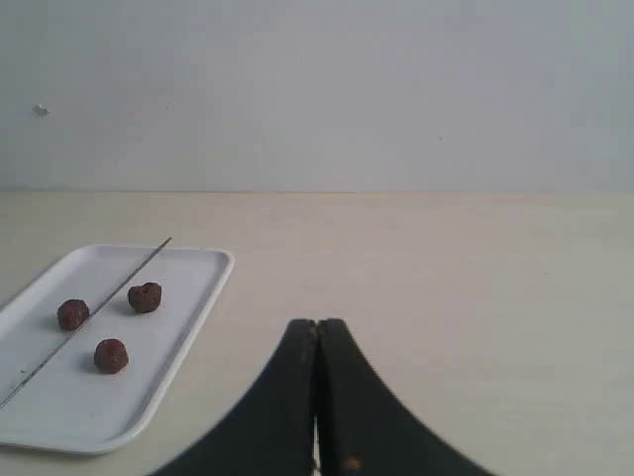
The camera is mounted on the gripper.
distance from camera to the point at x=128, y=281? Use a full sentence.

The range from the camera to the point at x=128, y=281 is 50.3 cm.

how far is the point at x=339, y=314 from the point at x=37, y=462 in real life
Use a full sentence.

The point at x=339, y=314 lies at a distance from the point at x=37, y=462 of about 25.2 cm.

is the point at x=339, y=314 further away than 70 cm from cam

no

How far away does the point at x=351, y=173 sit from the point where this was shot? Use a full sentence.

The distance from the camera to the point at x=351, y=173 comes out to 69.0 cm.

